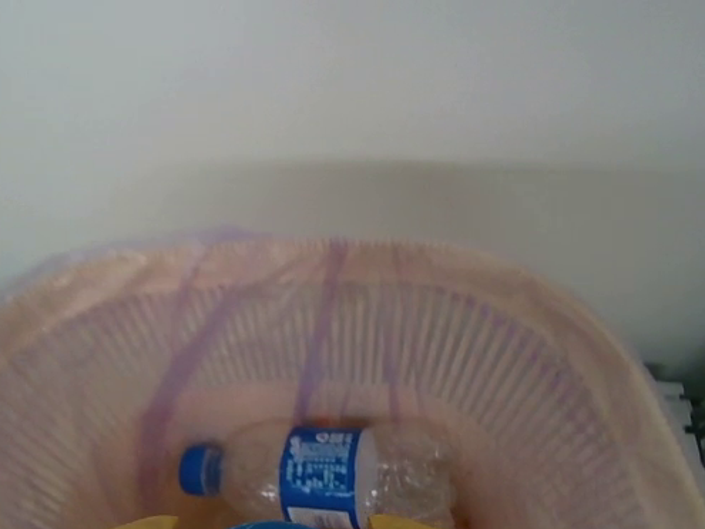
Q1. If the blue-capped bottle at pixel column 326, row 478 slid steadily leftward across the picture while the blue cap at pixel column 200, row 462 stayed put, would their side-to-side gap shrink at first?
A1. yes

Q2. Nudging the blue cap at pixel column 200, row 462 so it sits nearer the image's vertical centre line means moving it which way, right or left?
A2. right

